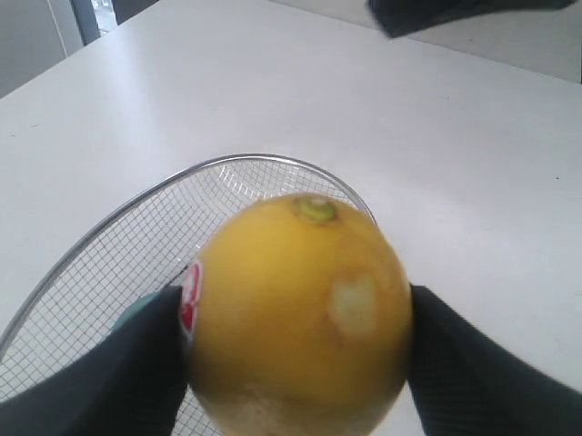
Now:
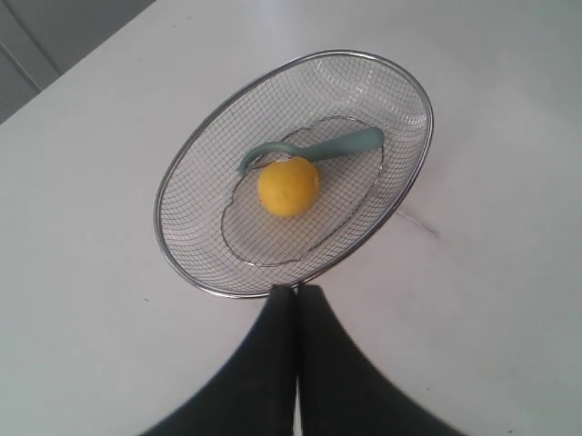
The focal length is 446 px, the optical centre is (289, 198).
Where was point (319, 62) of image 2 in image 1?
[222, 169]
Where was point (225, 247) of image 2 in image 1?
out of view
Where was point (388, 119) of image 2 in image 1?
hidden
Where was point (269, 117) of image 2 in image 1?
[159, 244]
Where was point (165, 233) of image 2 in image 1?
out of view
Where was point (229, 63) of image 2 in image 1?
[96, 177]
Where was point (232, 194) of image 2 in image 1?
hidden
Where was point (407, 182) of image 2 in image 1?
hidden
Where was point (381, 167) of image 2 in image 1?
hidden
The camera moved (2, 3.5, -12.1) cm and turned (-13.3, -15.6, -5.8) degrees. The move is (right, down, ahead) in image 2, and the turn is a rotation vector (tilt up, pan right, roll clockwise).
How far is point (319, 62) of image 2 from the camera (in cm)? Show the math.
In image 1: (222, 169)
Lens distortion: small
With the camera's turn undone = (222, 169) rotated by (13.3, 15.6, 5.8) degrees = (353, 61)
Disparity in x = 353 - 319 = 34 px
Pixels from centre = 353 - 289 = 64 px
Depth = (focal length * move right - pixels from centre * move ahead) / disparity = (446 * 2 - 64 * (-12.1)) / 34 = (892 - (-774.4)) / 34 = 1666.4 / 34 = 49.0 cm
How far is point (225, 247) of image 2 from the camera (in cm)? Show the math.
In image 1: out of view, so can't triangulate
Estimated depth ~ 45.4 cm
